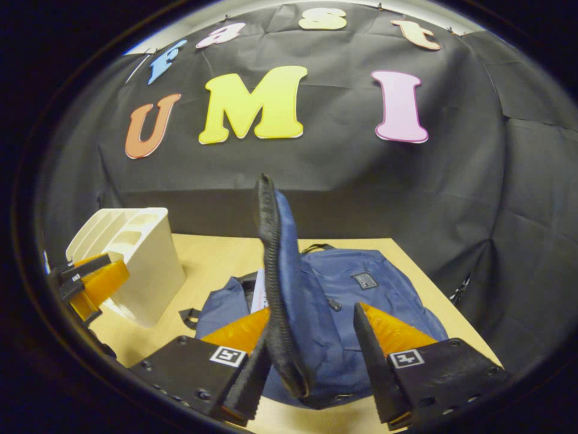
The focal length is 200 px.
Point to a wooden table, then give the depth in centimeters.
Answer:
(208, 259), 52.5 centimeters

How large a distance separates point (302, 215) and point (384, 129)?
1.283ft

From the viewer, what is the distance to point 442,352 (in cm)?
4.6

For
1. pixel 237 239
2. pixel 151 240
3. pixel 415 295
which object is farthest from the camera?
pixel 237 239

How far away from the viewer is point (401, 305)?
0.794 ft

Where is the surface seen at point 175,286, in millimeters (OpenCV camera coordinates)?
(-263, 163, 366)

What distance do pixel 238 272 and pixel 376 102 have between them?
2.160ft

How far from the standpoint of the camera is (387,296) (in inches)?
10.57

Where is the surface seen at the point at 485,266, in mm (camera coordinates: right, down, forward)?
(757, 199, 457)

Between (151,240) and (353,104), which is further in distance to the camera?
(353,104)

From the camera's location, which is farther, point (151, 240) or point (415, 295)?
point (151, 240)

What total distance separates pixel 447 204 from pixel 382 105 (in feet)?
1.413

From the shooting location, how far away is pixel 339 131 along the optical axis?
1.666 feet

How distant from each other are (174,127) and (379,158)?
0.727 meters

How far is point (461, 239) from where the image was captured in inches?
20.64

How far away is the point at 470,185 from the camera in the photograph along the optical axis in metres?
0.460

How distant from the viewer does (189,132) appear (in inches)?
22.80

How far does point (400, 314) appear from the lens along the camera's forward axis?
0.227 m
